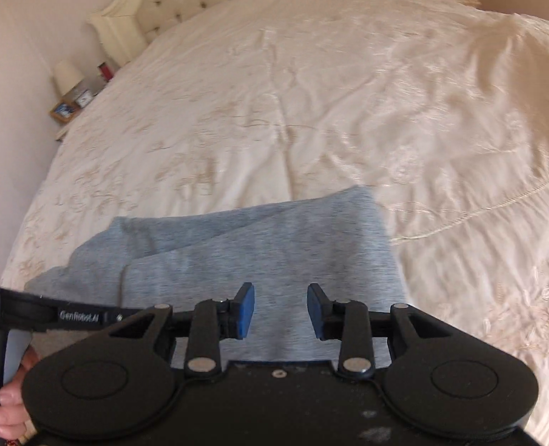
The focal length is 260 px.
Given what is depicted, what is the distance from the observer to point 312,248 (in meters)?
0.232

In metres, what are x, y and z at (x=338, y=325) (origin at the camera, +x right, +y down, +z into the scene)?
(0.024, 0.039, 0.092)

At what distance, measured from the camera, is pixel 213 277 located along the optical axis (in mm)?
241

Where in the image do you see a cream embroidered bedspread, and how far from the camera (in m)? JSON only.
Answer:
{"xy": [309, 116], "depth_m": 0.377}

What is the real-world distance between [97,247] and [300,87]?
16.69 inches

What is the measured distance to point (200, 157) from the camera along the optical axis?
399mm

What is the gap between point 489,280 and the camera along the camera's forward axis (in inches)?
6.99

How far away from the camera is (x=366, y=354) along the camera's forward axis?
0.196ft

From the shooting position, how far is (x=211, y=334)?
0.071 meters

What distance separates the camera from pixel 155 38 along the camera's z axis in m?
1.299

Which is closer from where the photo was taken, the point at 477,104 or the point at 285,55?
the point at 477,104

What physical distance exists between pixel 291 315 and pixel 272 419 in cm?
17.0

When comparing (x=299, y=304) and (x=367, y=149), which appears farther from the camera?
(x=367, y=149)

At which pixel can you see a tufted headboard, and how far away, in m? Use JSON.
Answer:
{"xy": [132, 34], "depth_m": 1.247}

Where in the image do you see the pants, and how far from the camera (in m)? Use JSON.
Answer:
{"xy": [274, 251], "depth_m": 0.241}

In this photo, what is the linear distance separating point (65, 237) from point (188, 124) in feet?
1.106

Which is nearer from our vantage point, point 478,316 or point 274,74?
point 478,316

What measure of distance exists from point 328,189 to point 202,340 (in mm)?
246

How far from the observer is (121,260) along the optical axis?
0.902ft

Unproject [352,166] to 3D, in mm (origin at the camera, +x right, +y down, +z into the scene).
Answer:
(96, -69, 305)
